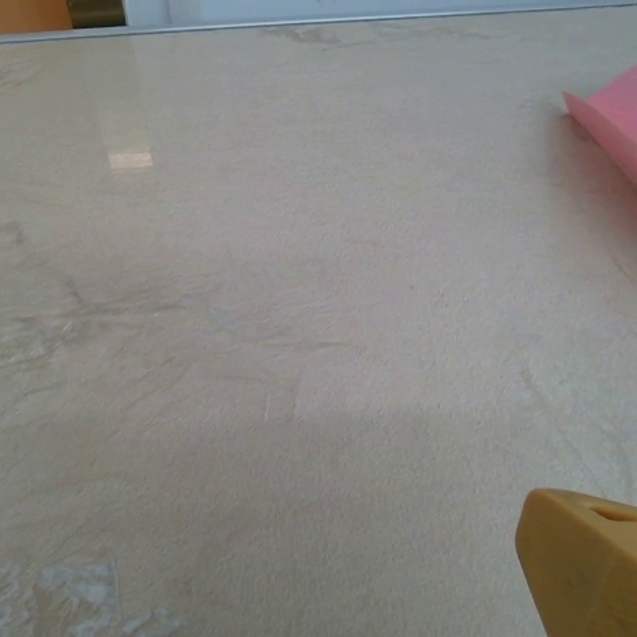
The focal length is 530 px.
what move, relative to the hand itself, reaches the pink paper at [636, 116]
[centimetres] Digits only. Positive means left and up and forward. [-18.3, 5.1, 19.9]
